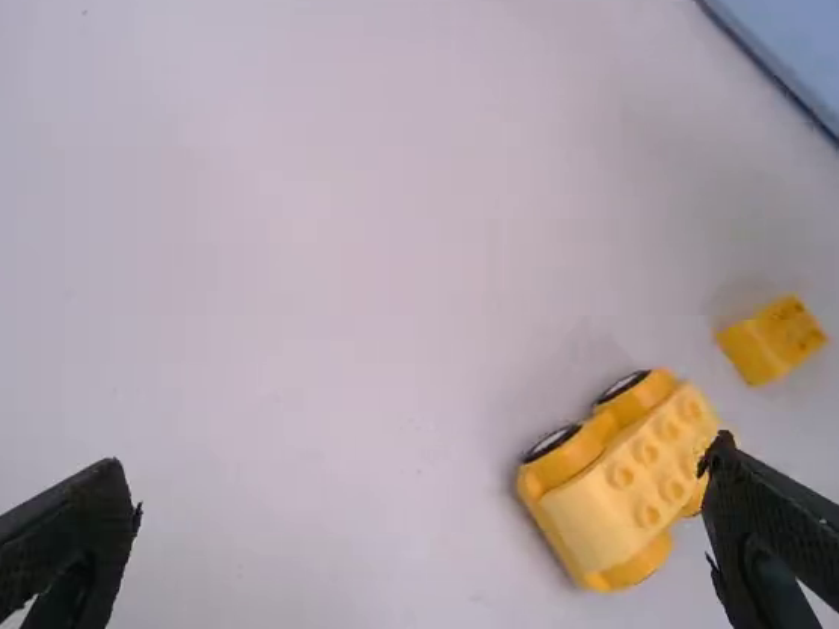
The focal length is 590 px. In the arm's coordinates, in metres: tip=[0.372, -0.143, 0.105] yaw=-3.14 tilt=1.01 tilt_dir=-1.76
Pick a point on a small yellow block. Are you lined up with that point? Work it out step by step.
Small yellow block: pixel (773, 341)
Spot straight below the gripper: (308, 555)
Error right in the picture ≈ 0.225 m
Error up in the picture ≈ 0.101 m
Picture right, in the arm's axes = (cos(yaw), sin(yaw)) = (cos(-3.14), sin(-3.14)) = (-1.000, -0.002)
Picture up, in the arm's axes = (-sin(yaw), cos(yaw)) = (0.002, -1.000)
Move = error right × picture right + error up × picture up = 0.225 × (-1.000, -0.002) + 0.101 × (0.002, -1.000) = (-0.225, -0.101) m
Goal = tip + move = (0.372, -0.143) + (-0.225, -0.101) = (0.147, -0.244) m
Length of the move = √((-0.225)² + (-0.101)²) = 0.247 m
Lined up (within 0.02 m)? 0.247 ≥ 0.02, so no
